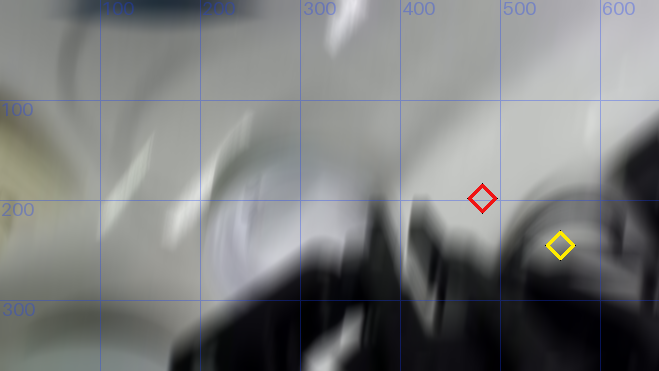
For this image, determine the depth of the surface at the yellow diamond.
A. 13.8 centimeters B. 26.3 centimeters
B. 26.3 centimeters
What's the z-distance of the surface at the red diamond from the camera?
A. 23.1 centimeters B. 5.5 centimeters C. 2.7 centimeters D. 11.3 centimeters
A. 23.1 centimeters
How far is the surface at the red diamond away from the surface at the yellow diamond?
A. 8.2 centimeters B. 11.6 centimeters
A. 8.2 centimeters
